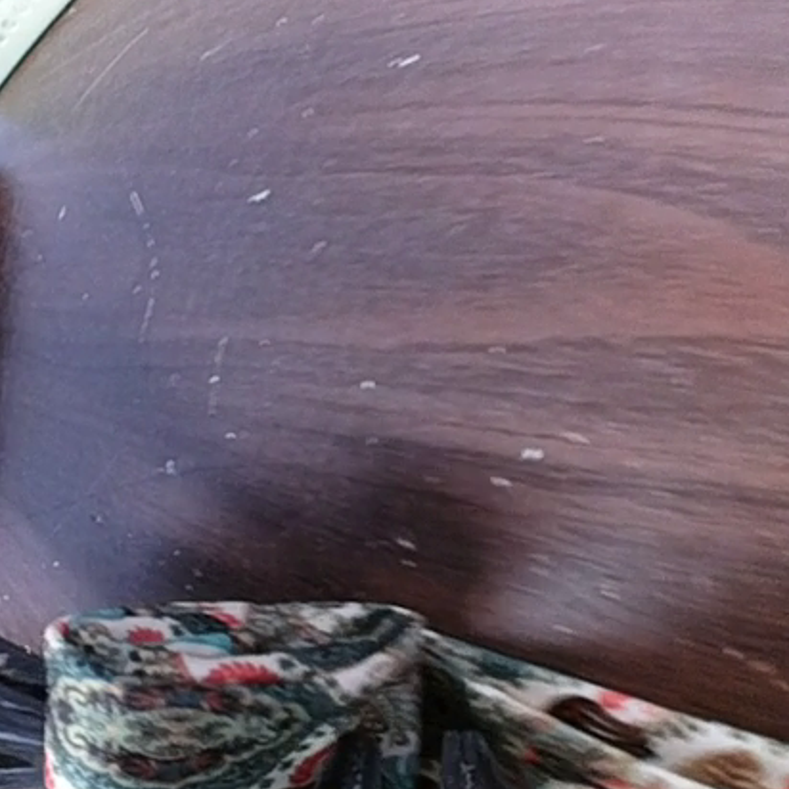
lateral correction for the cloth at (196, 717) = left
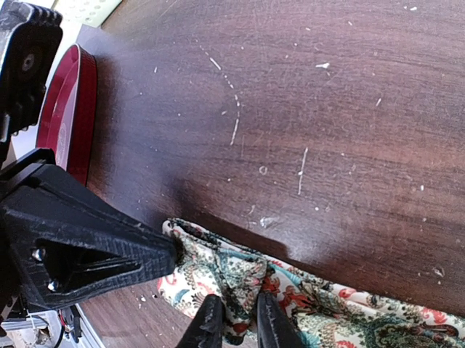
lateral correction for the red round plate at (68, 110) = left
